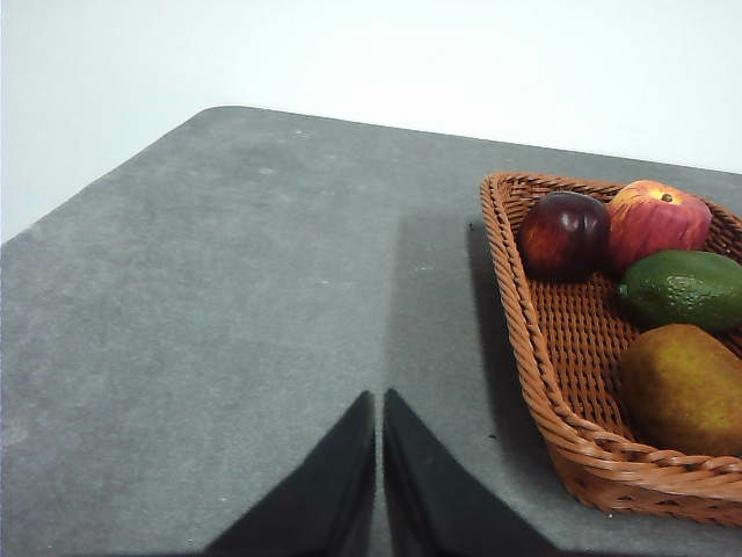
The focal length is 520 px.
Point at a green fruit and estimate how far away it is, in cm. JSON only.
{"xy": [683, 289], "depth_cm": 31.9}
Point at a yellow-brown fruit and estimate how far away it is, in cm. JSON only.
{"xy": [683, 389], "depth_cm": 24.3}
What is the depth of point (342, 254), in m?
0.411
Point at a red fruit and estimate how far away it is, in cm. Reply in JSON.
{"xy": [657, 218], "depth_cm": 35.9}
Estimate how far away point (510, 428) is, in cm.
27.5
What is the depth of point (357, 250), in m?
0.419
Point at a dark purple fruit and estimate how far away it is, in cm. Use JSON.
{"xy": [564, 232], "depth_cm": 36.0}
